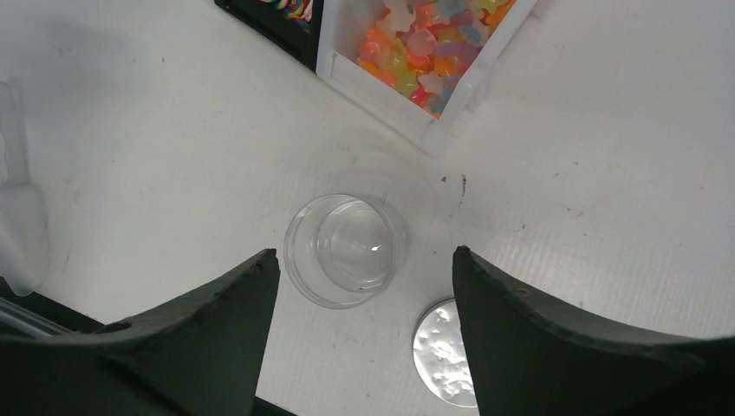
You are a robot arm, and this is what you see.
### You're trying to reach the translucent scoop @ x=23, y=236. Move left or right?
Looks like left.

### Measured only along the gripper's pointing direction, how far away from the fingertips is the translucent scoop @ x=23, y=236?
Roughly 0.14 m ahead of the tips.

